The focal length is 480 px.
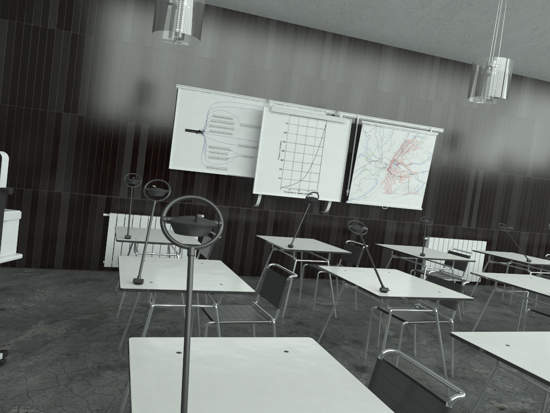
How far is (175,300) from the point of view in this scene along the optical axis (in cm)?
464

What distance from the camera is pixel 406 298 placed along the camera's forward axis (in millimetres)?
2853

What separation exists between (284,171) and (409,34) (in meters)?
2.49

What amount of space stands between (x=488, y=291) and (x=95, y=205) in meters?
5.53

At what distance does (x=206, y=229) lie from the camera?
3.65 ft

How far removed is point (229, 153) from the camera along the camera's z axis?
586 cm

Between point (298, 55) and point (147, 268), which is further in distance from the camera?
point (298, 55)

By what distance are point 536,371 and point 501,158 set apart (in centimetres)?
615

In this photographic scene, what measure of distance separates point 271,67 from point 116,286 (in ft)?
10.6

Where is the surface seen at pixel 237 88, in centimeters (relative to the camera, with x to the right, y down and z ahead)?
(-46, -146, 589)

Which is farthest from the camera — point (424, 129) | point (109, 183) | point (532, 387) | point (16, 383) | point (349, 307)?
point (424, 129)

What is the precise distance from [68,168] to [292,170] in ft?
8.54

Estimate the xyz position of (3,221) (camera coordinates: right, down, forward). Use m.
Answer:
(-1.50, 0.08, 2.64)

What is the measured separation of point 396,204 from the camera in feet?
21.8

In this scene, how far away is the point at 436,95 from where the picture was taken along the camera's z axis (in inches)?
268

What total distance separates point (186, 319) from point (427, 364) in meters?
3.08

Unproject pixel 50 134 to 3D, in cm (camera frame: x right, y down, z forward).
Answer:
(-247, -80, 525)

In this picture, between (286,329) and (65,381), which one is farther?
(286,329)

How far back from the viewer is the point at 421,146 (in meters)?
6.61

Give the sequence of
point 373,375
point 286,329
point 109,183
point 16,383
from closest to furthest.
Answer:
point 373,375
point 16,383
point 286,329
point 109,183

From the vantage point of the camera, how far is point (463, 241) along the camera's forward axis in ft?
23.2

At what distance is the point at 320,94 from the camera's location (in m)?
6.24

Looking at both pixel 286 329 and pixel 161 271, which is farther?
pixel 286 329
